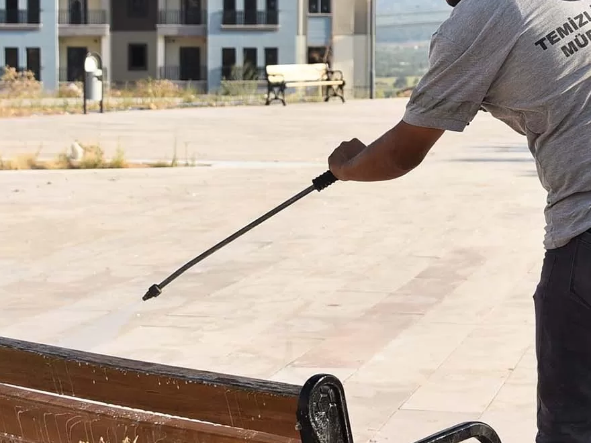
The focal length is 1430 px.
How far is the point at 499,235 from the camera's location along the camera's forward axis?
10724 millimetres

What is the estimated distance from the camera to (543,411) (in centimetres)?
342

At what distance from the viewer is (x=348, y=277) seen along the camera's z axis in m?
8.89

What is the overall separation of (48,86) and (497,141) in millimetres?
48693

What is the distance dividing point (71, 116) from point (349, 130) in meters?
7.29

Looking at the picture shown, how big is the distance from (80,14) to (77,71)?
281 centimetres

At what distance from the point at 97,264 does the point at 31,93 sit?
33438mm

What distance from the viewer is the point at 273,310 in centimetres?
776

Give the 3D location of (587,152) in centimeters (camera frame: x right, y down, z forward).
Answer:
(66, -16, 320)

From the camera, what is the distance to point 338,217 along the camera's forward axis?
11956mm

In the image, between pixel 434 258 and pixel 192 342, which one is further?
pixel 434 258

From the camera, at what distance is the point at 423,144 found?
3411 millimetres

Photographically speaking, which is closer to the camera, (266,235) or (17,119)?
(266,235)

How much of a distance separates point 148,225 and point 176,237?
784 millimetres

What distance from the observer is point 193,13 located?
7003 centimetres

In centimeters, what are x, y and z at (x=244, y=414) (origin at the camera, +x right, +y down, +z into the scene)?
(-10, 36, 267)

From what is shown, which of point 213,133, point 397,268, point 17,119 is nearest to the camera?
point 397,268

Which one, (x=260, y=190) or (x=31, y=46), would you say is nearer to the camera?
(x=260, y=190)

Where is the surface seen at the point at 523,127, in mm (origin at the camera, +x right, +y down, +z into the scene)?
(544, -225, 3396)

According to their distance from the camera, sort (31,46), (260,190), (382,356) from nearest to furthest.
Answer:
1. (382,356)
2. (260,190)
3. (31,46)

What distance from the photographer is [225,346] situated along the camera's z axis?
22.4 feet

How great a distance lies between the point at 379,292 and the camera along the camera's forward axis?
329 inches

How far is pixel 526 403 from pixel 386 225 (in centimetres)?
565
